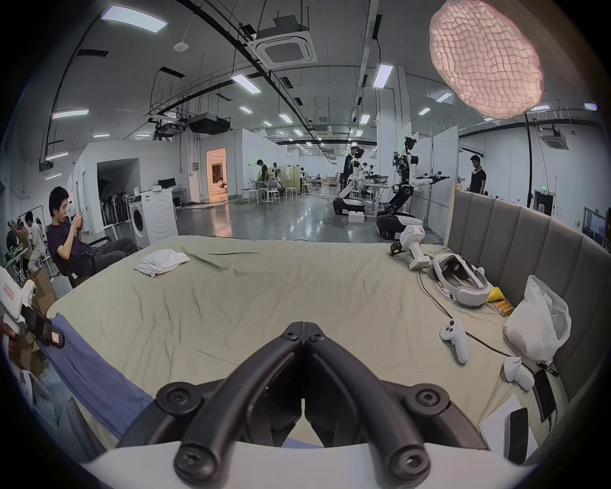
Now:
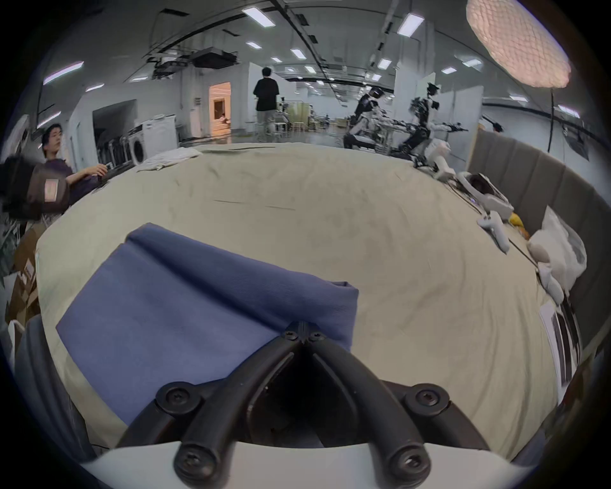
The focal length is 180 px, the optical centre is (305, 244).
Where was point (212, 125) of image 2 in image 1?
[210, 189]
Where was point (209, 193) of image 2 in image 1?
[194, 339]
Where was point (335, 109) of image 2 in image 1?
[325, 167]
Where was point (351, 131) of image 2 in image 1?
[341, 194]
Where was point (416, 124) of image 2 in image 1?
[399, 182]
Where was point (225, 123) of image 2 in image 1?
[223, 187]
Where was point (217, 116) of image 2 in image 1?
[215, 180]
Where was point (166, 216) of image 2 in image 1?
[165, 360]
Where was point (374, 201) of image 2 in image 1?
hidden
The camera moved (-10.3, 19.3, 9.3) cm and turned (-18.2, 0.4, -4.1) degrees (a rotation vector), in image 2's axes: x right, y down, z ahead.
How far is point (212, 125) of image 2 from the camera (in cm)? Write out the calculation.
Same point in image 1: (210, 189)
Lens distortion: too large to triangulate
Depth by eye ≈ 549.9 cm
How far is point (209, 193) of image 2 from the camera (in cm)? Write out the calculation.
Same point in image 1: (194, 339)
Lens distortion: too large to triangulate
Depth by eye ≈ 31.1 cm
